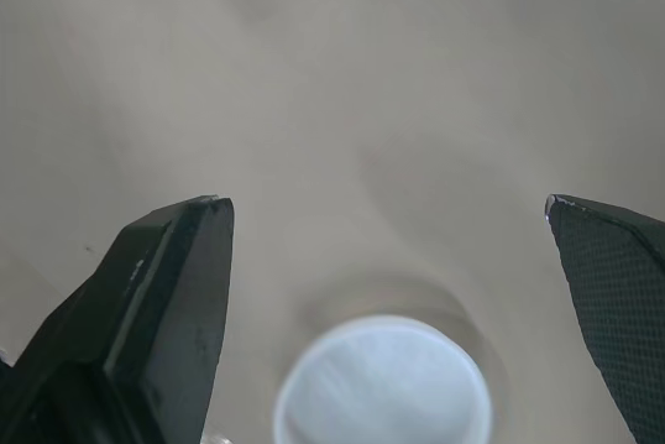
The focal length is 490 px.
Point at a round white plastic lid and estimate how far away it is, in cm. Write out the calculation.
Pixel: (383, 390)
Endpoints: (282, 386), (487, 386)
Size in pixels = 487 - 282 = 205 px
Physical size ≈ 6.8 cm
Distance = focal length · physical size / size in pixels = 490 · 6.8 / 205 = 16.3 cm
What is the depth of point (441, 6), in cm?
15.0
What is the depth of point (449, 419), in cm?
16.1
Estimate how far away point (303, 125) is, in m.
0.153
